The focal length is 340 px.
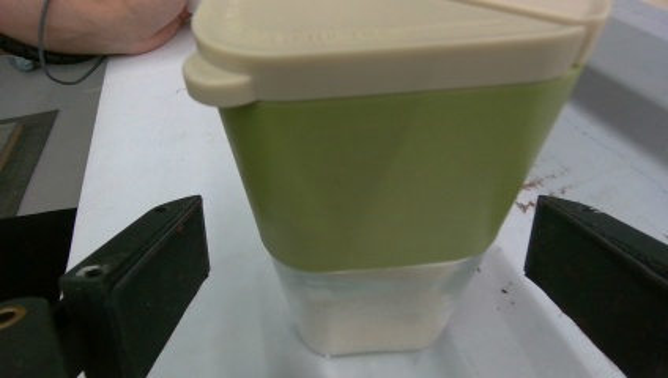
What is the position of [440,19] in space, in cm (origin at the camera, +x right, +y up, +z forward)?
(1.4, 2.3, 4.6)

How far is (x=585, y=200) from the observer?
0.179 meters

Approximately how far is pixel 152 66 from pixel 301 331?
0.896 feet

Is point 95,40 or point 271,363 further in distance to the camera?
point 95,40

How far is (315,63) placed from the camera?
0.042m

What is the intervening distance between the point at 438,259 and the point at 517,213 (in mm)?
121

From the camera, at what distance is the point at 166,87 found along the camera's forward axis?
27.1cm

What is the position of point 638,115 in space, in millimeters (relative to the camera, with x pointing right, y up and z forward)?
(199, 47, 221)

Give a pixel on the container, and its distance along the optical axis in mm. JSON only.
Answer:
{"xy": [386, 175], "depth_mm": 57}

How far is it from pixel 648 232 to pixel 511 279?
0.076m

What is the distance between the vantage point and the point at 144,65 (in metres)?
0.296

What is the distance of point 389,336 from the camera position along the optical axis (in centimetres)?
11.8

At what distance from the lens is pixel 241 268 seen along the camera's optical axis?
163 mm

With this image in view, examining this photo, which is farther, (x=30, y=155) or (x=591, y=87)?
(x=30, y=155)

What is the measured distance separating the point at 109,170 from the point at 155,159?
27 mm

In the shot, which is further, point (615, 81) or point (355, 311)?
point (615, 81)

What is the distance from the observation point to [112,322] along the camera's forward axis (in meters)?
0.057

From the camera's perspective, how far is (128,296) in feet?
0.199
